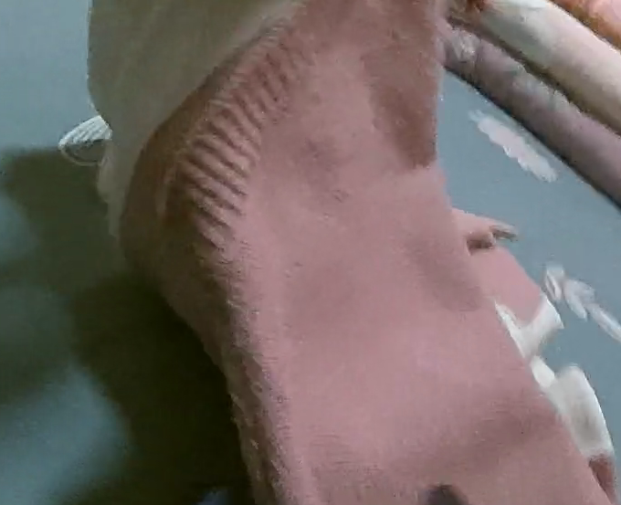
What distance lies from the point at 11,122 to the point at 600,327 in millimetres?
484

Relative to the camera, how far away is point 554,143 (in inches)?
41.73

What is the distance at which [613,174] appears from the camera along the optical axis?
1015 mm

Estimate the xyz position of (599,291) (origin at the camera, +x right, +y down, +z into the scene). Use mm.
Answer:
(282, 33, 625)

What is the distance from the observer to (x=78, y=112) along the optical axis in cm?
41.5

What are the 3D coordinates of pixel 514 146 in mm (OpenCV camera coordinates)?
(282, -152, 916)

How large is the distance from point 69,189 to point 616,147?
3.034 ft

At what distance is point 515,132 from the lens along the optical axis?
985 mm

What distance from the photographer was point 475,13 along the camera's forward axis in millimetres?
1095

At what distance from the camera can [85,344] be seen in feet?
0.883

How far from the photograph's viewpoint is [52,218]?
12.66 inches

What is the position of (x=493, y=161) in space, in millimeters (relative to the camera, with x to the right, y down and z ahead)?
(216, -112, 790)

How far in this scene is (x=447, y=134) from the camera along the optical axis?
0.776 m

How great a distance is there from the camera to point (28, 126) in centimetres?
37.5
